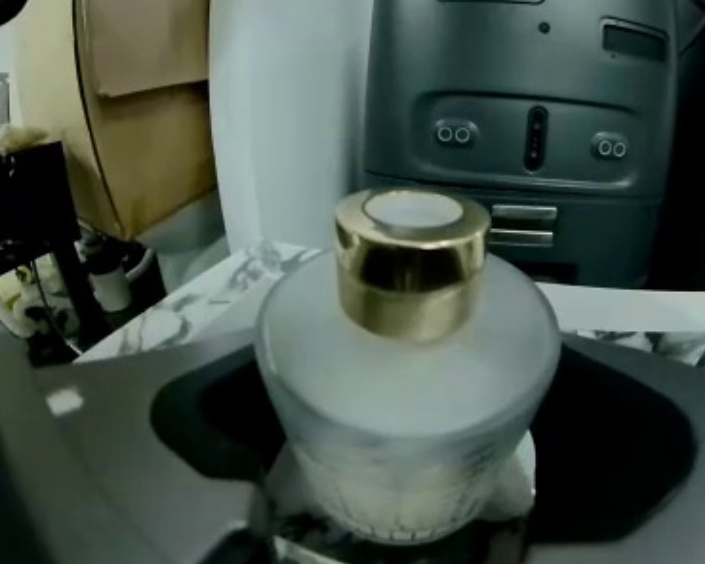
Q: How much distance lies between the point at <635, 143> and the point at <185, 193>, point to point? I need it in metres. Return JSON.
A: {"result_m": 0.730}
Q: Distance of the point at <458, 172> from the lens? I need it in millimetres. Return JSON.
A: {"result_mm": 383}
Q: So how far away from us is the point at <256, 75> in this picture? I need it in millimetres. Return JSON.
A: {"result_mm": 370}
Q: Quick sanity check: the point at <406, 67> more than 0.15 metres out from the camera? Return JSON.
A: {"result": true}
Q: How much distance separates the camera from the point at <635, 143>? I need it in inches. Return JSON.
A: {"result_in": 10.3}
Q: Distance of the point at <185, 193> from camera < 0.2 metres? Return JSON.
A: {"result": false}
